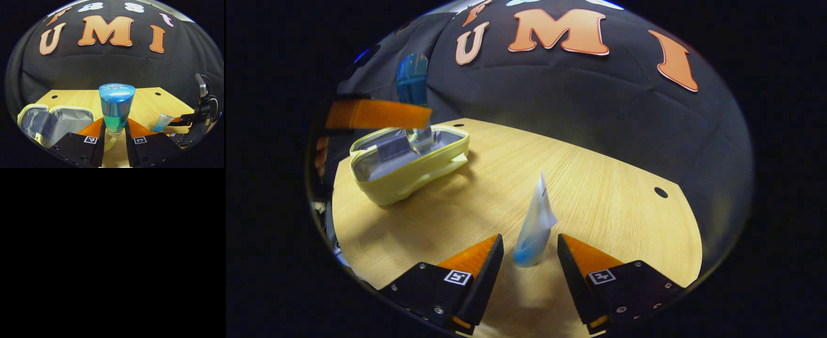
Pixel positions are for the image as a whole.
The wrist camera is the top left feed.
i need the depth for the bottle located at (116, 105)
No need to be exact. -> Approx. 7 centimetres
what is the distance from camera to point (88, 70) minus the distance to the suitcase located at (60, 121)
No need to be exact. -> Approx. 29 centimetres
Compute the norm of the vector from the suitcase located at (60, 121) to the bottle located at (116, 105). No need to be exact. -> Approx. 36 centimetres
Can you tell how far point (86, 119) is from the camera? No need to be exact. -> Approx. 29 centimetres
Out of point (67, 75) and point (124, 119), which is closer in? -> Point (124, 119)
Could you estimate how far point (155, 96) is from the camera? No need to be exact. -> Approx. 53 centimetres
Report the point-to-point distance between point (86, 119) and point (127, 131). No need to be exact. -> Approx. 27 centimetres
Point (127, 131) — depth? No need to be exact. -> Approx. 8 centimetres
